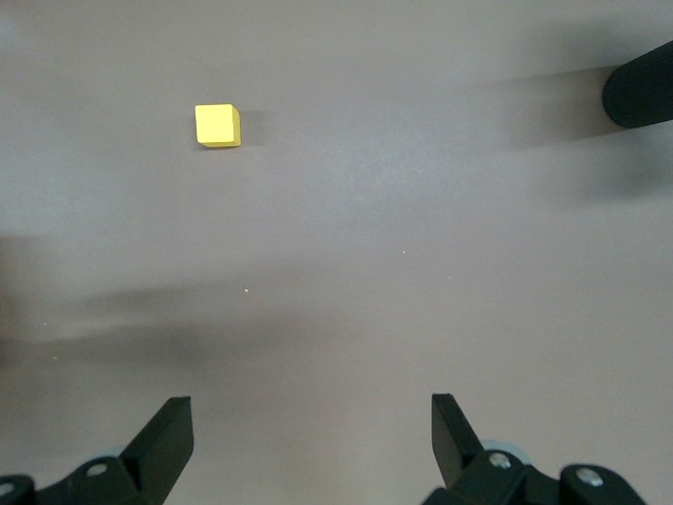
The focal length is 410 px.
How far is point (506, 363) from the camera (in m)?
0.640
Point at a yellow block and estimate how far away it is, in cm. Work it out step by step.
Pixel: (218, 121)
Edge pixels: (196, 125), (239, 125)
Apparent size = 239 − 196 = 43 px
Physical size ≈ 5.6 cm
Depth = focal length × physical size ÷ apparent size = 410 × 5.6 ÷ 43 = 53.4 cm
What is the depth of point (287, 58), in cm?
58.0
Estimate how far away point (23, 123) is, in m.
0.580
